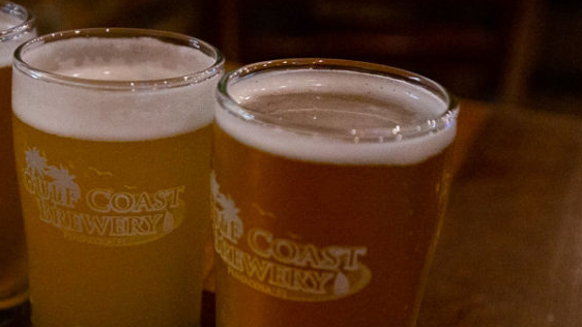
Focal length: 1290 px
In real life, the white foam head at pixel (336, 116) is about 0.061 m long.
